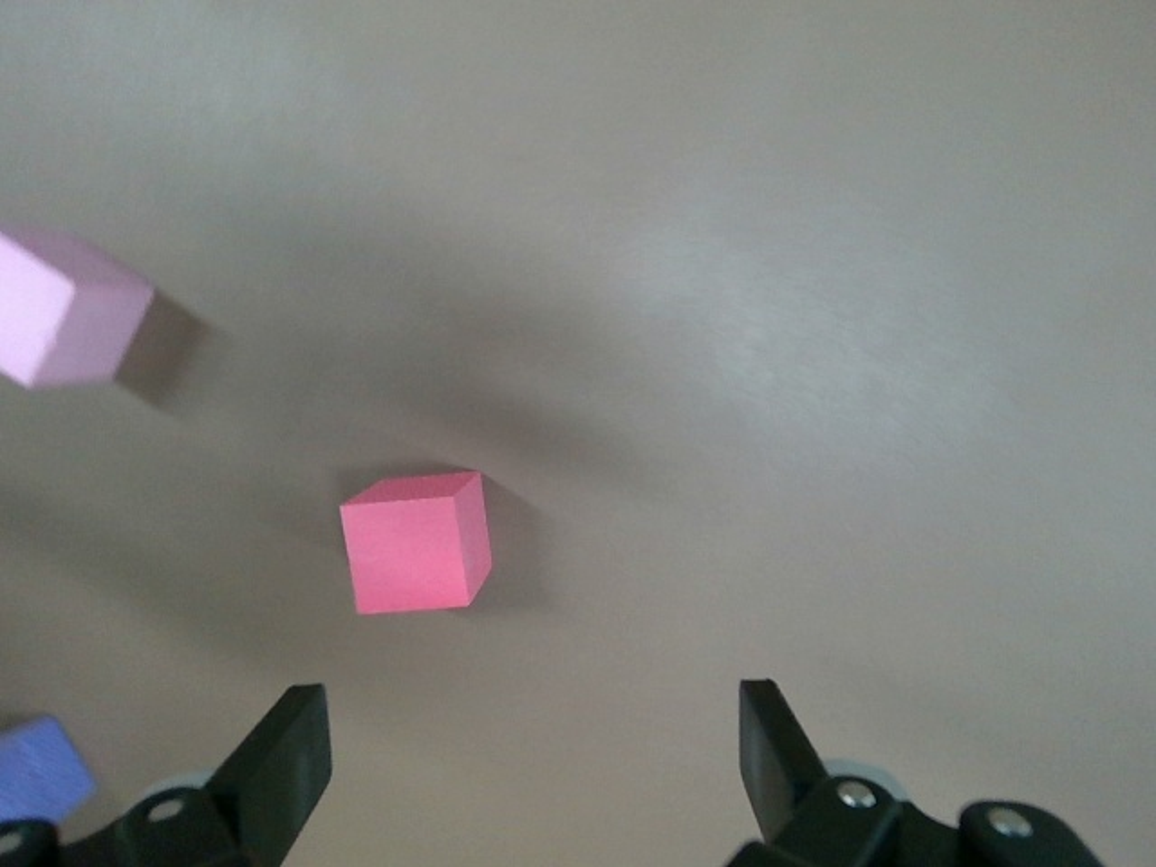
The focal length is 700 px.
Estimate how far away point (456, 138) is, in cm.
37.2
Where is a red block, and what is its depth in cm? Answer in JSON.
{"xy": [418, 540], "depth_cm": 34.6}
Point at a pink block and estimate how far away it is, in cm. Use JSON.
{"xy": [71, 307], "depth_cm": 35.0}
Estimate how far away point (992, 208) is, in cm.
35.3
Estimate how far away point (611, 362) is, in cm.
38.7
